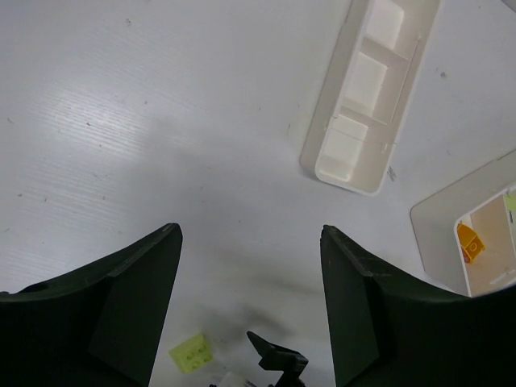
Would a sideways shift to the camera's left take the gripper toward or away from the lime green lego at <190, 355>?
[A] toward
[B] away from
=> A
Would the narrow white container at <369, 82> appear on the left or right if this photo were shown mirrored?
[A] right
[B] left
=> B
